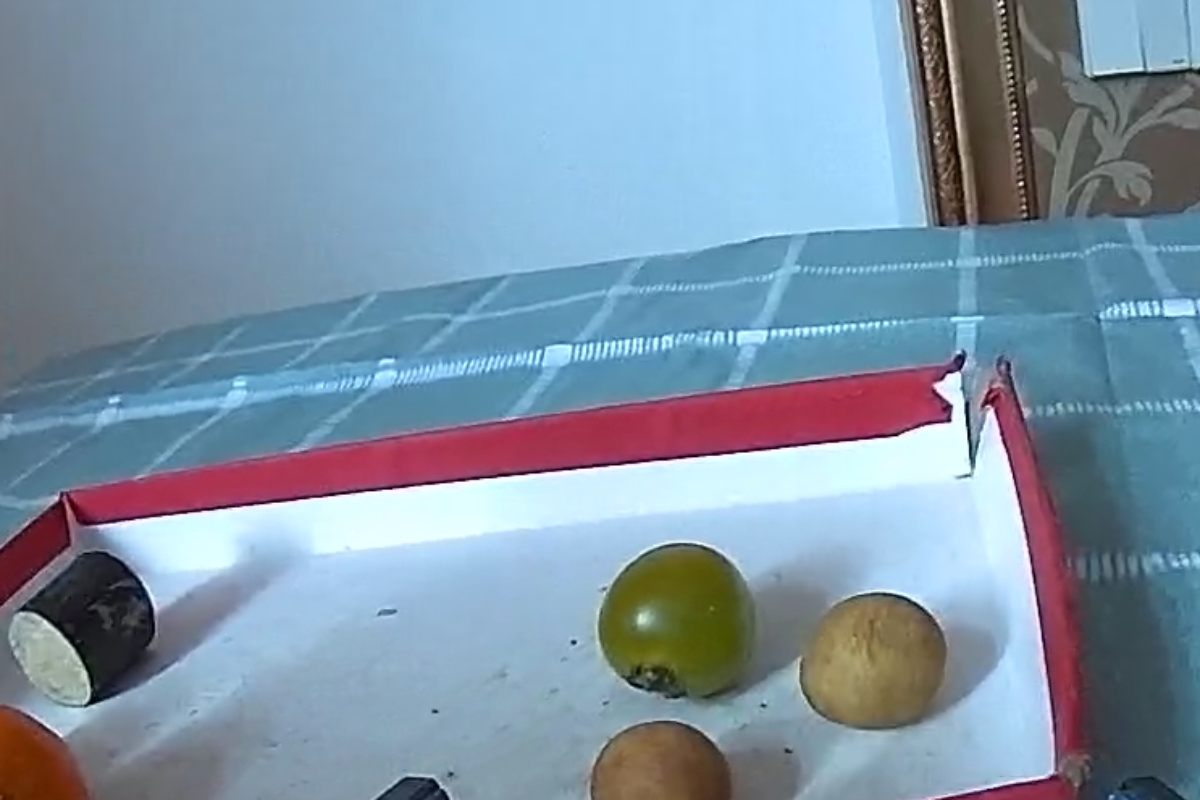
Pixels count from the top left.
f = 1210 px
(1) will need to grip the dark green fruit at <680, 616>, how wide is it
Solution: Roughly 3.4 centimetres.
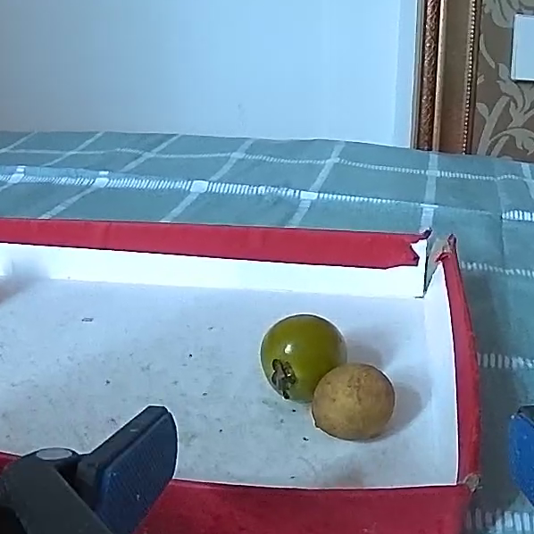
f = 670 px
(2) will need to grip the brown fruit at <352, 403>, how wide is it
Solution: Roughly 3.0 centimetres.
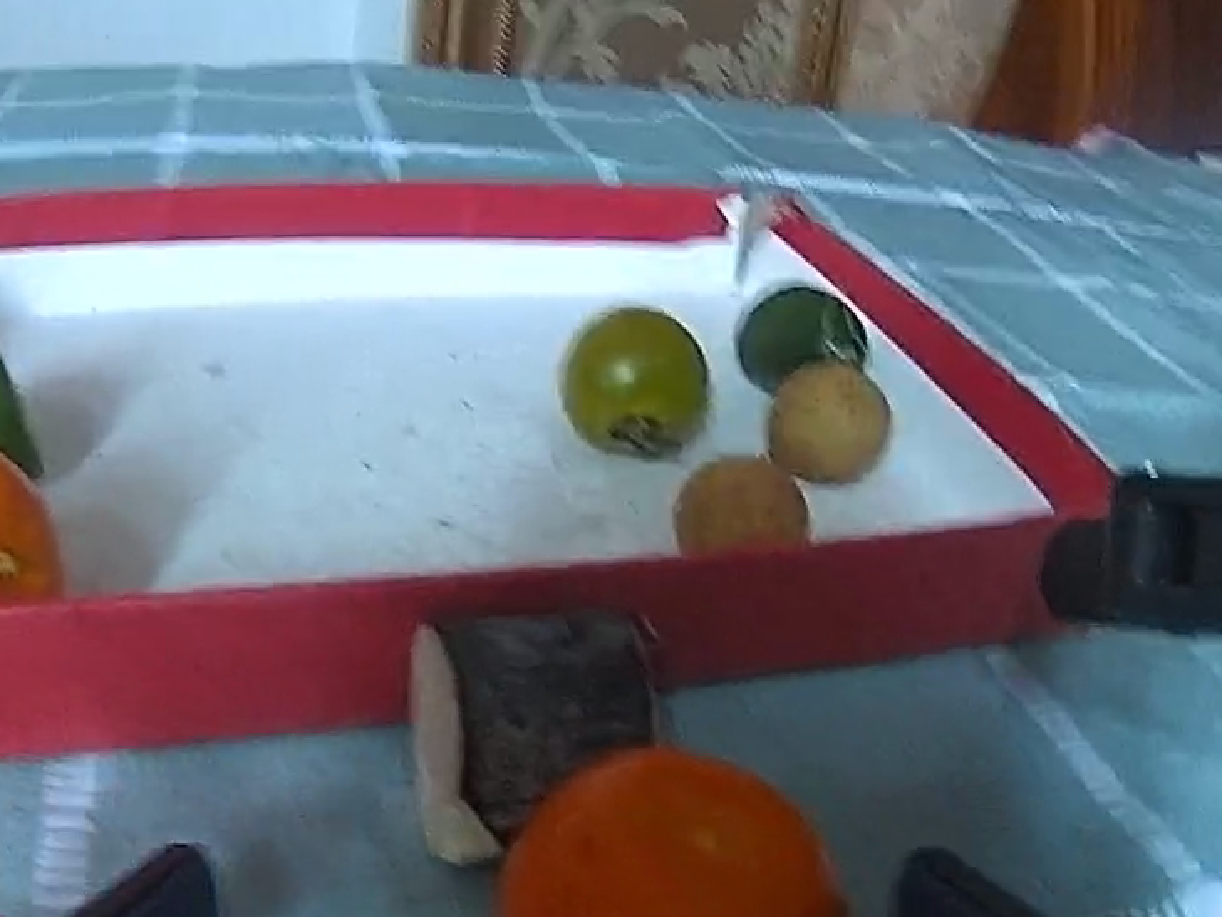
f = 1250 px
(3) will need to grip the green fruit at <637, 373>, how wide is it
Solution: Roughly 3.3 centimetres.
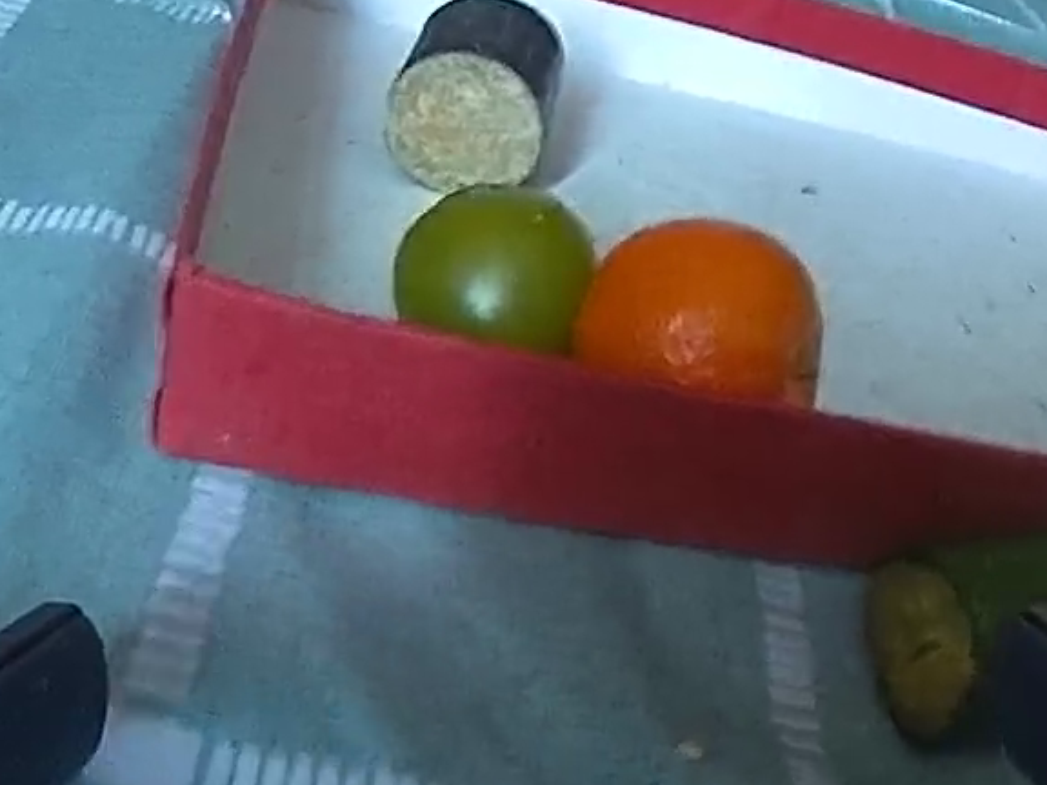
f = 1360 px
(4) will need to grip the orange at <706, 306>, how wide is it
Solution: Roughly 3.7 centimetres.
